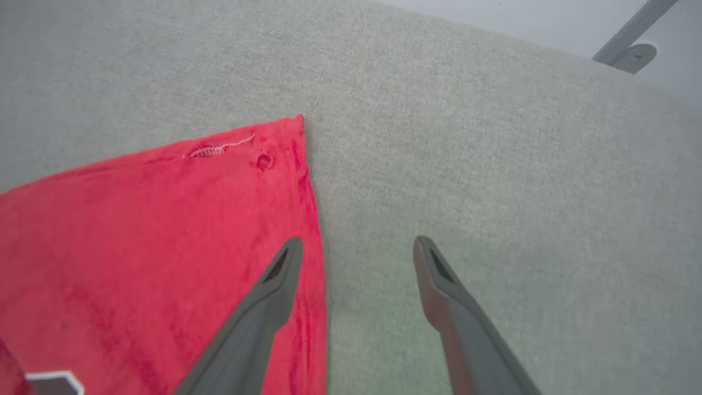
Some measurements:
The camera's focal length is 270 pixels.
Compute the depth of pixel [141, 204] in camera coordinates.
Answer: 18.1 centimetres
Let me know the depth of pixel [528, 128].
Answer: 21.9 centimetres
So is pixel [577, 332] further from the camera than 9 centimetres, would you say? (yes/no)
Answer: Yes
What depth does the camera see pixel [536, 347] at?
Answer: 17.3 centimetres
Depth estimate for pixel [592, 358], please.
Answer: 17.3 centimetres
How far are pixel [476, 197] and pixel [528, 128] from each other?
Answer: 8.0 centimetres
